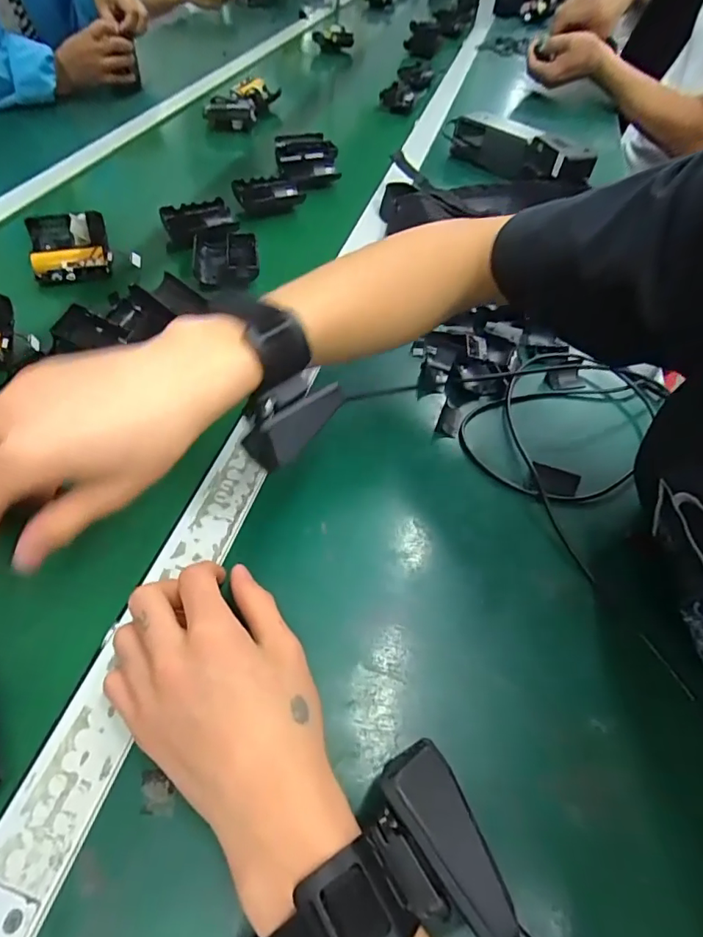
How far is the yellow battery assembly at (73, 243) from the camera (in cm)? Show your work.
Endpoints: (29, 253), (108, 242)
True size ≈ 8.4 cm
Apparent size = sqrt((108 - 29)^2 + (253 - 242)^2) = 80 px
Focal length ≈ 500 px
Distance = focal length * true size / apparent size = 500 * 8.4 / 80 = 52.5 cm
